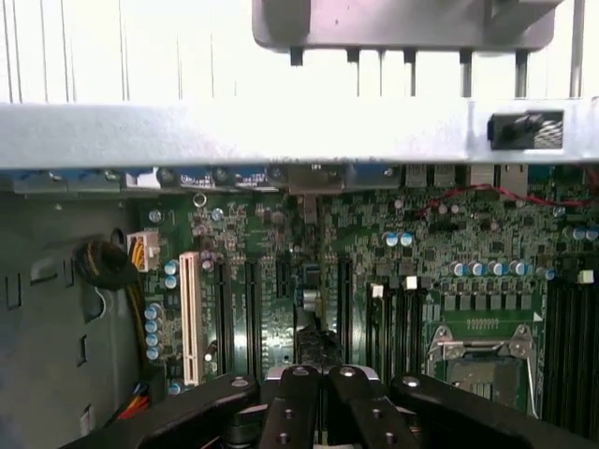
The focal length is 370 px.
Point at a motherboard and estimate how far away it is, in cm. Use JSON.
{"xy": [433, 276], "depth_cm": 24.8}
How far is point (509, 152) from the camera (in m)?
0.095
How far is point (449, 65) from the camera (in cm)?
25.7
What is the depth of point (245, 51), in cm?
25.5
